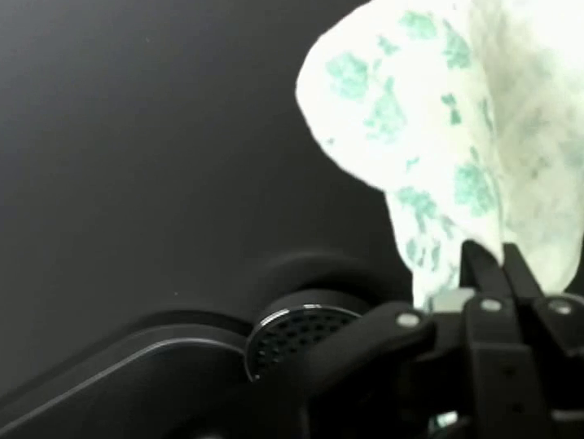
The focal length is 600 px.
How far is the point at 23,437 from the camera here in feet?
1.367

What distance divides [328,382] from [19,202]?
1.004ft

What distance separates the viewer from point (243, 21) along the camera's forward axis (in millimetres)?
294

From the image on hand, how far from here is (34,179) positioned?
0.353 m

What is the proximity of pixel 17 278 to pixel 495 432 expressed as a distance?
1.197 ft

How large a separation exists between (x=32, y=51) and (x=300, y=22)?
0.433 ft

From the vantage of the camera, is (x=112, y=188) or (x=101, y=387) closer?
(x=112, y=188)

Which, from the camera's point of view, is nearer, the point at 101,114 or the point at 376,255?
the point at 101,114

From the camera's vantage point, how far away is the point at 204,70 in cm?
30.9

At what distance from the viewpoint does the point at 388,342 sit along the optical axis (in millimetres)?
111

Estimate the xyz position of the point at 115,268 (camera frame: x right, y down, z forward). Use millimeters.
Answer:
(-104, 29, 379)

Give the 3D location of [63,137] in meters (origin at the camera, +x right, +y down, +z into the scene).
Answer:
(-0.118, -0.043, 0.337)

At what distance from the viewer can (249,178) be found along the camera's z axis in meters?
0.338

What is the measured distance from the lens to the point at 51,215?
363 mm

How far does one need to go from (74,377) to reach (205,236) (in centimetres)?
14.1

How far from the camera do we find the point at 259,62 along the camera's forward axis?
30.3 centimetres

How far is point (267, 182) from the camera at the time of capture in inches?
13.29

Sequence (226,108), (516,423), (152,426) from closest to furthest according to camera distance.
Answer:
(516,423)
(226,108)
(152,426)

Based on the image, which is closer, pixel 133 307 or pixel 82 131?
pixel 82 131

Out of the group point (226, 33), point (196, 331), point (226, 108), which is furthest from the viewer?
point (196, 331)

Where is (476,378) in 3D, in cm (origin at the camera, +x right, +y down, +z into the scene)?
(2.9, 2.5, 9.3)

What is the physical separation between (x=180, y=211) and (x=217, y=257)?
3.6 centimetres

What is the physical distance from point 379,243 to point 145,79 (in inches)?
6.08
